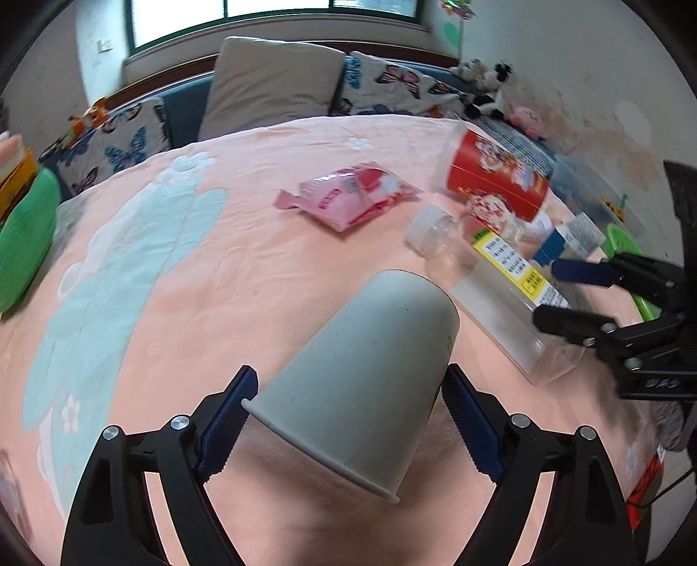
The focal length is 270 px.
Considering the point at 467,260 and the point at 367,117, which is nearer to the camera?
the point at 467,260

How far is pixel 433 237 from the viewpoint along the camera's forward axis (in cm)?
19.0

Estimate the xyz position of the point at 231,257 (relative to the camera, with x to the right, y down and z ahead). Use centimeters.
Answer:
(-10.1, -3.4, 21.6)

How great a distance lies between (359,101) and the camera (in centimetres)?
87.0

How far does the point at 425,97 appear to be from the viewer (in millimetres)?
889

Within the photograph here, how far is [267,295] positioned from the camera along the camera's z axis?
0.197m

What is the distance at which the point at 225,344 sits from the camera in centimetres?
17.4

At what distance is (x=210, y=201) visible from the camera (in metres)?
0.259

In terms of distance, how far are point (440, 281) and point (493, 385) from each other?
0.094 meters

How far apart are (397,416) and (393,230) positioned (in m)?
0.191

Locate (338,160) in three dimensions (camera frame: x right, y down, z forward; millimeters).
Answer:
(-12, -172, 310)

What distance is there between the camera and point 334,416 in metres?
0.074

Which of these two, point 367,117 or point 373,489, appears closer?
point 373,489

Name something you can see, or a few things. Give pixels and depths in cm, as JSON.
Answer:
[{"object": "paper cup", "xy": [366, 370], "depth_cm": 8.6}, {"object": "pink blanket", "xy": [174, 283], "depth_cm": 19.9}]

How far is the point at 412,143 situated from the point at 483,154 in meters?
0.177

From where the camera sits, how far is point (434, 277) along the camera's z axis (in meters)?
0.213

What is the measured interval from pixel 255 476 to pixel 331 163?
32.6 cm

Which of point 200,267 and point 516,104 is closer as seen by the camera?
point 200,267
